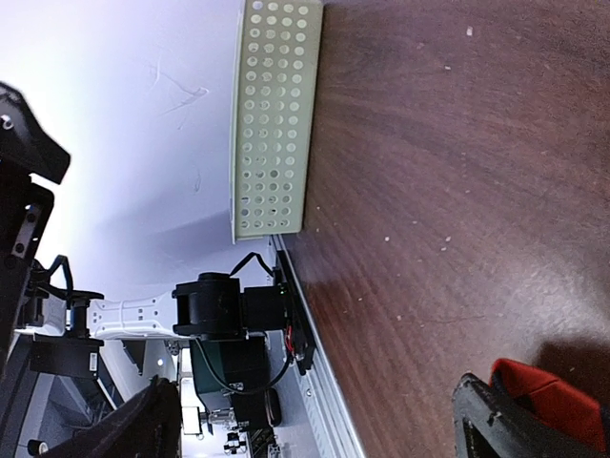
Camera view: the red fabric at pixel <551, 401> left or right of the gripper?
right
